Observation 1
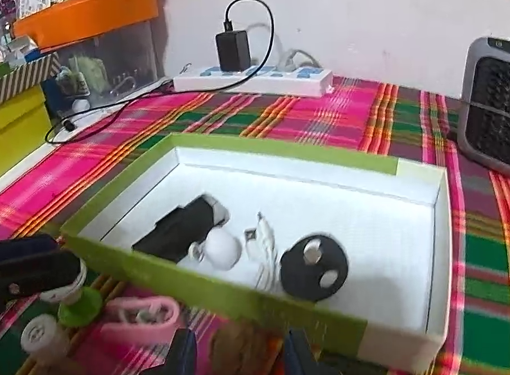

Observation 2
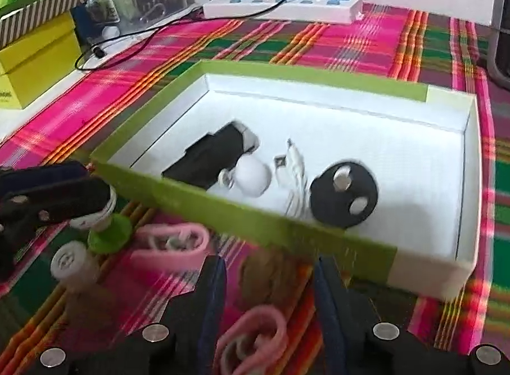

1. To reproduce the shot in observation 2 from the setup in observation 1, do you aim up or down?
down
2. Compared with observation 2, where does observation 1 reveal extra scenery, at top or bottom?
top
